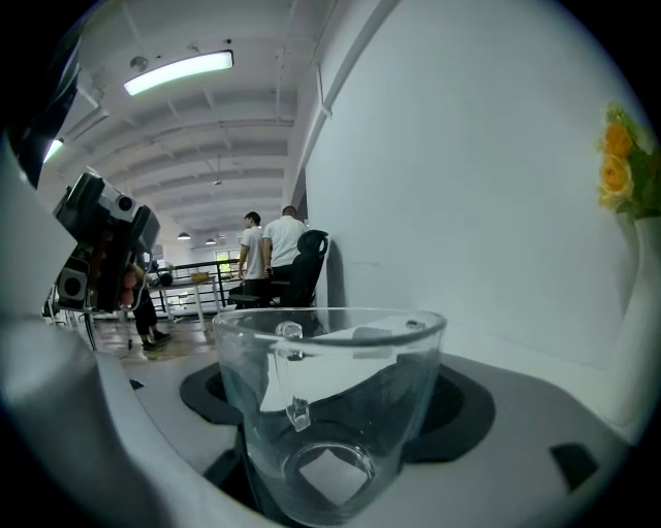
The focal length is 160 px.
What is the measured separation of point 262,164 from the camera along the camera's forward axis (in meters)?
3.551

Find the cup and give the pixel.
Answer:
(332, 407)

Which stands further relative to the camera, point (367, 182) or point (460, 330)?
point (367, 182)

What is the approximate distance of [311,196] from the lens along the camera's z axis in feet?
5.678

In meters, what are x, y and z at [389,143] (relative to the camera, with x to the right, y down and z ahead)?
(0.223, -0.463, 0.479)

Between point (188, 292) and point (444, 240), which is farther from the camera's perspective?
point (188, 292)

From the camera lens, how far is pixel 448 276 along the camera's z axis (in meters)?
0.359

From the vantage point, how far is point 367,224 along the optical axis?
72.4 cm

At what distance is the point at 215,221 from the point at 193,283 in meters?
4.473

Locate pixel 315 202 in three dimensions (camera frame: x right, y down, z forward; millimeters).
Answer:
(-165, -676, 1583)

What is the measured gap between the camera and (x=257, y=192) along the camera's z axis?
4802mm

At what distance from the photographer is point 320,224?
4.842 feet

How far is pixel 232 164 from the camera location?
3.204 meters

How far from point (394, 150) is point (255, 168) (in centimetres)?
462.2

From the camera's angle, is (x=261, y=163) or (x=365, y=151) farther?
(x=261, y=163)

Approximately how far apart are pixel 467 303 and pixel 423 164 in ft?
1.331

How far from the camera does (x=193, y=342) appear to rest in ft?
5.213

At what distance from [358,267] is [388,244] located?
0.948 ft
